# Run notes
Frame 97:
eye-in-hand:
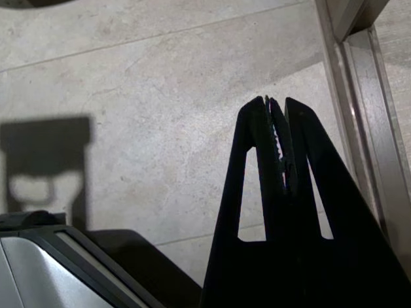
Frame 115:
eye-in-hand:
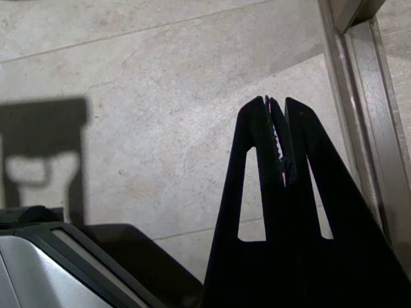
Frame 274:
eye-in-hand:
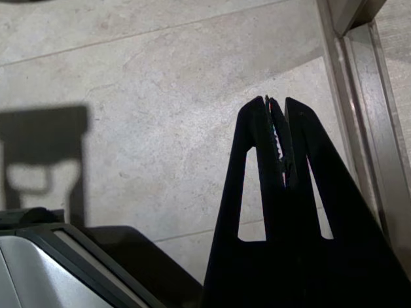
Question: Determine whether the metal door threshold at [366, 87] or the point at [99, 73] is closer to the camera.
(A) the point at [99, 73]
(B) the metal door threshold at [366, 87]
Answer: B

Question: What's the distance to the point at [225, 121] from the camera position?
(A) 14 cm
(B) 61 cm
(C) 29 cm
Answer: B

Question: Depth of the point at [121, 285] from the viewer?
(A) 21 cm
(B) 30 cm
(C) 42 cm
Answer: C

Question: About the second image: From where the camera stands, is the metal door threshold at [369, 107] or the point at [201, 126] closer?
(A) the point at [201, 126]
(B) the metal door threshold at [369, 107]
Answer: B

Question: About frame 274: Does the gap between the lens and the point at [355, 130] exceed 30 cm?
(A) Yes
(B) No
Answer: A

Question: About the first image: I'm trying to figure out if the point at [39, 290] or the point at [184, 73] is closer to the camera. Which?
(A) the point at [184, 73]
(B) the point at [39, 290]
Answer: B

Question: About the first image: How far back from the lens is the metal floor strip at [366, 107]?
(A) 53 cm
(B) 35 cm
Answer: A

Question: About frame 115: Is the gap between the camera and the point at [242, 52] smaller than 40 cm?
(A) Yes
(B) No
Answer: B

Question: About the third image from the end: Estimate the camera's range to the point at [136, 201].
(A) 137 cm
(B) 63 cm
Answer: B

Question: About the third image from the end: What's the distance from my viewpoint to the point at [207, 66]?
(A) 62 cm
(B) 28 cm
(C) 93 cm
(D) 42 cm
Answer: A

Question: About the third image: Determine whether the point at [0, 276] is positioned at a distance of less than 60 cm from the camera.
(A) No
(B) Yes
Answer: B

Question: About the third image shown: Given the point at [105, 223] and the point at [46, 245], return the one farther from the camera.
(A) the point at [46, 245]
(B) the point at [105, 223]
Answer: B

